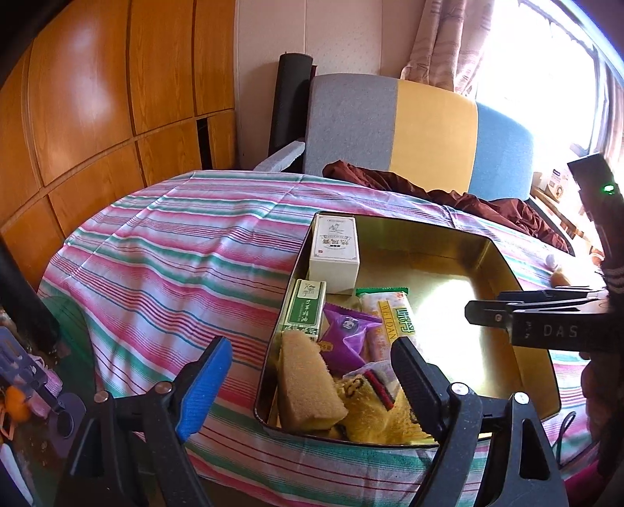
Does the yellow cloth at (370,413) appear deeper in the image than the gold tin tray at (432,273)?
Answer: no
